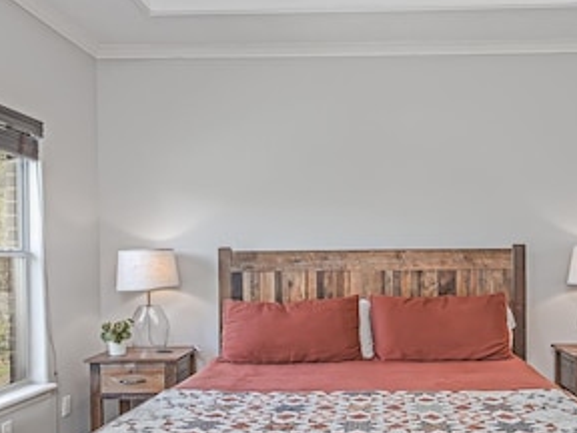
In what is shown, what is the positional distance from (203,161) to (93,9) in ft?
3.59

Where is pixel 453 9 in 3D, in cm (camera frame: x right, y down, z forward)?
(93, -115, 387)

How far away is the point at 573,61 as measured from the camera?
4.35 m

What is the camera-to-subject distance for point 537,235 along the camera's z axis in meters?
4.31

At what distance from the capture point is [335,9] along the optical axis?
3951mm

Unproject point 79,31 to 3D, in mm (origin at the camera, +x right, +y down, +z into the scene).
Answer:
(-1229, -1096, 4449)

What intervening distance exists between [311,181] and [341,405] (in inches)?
83.6

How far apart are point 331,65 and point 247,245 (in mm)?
1295

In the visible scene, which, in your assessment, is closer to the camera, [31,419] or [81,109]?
[31,419]

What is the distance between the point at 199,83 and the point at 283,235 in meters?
1.13

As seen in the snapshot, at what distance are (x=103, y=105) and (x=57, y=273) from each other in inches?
47.9

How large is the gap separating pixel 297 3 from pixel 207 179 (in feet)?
4.24

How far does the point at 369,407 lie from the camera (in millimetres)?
2611

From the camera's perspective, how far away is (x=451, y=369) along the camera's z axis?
3388 mm

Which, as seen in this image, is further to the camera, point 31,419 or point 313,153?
point 313,153

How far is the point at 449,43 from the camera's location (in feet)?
14.5

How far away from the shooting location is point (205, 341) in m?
4.57

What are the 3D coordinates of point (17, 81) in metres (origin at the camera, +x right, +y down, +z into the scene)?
(-1.37, -0.68, 3.84)

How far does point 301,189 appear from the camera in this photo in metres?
4.55

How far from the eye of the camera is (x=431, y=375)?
324cm
